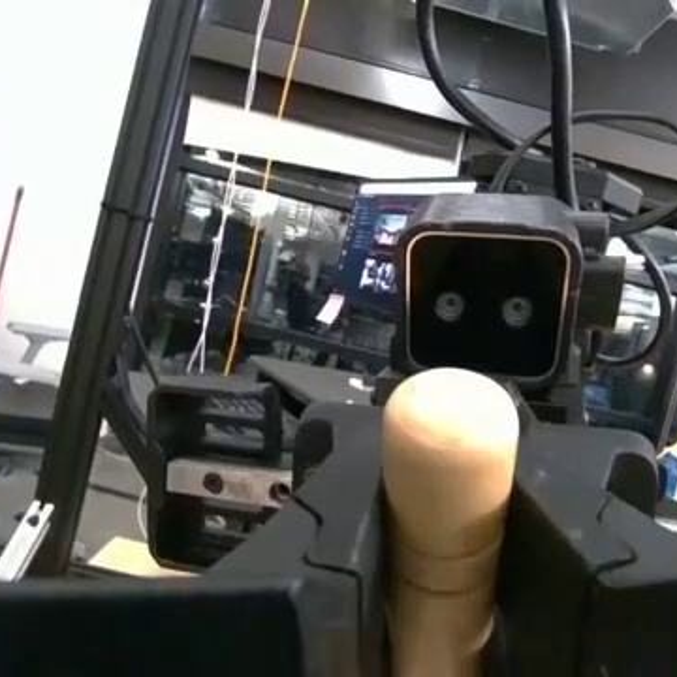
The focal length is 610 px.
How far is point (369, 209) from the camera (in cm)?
149.4
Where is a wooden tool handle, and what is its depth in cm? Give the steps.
Pixel: (452, 424)
Endpoints: (390, 522), (503, 522)
Apparent span = 503 - 390 = 113 px
Real span ≈ 1.4 cm
Depth = focal length * real span / apparent span = 610 * 1.4 / 113 = 7.6 cm
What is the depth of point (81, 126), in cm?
283.1
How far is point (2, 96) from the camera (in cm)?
279.8
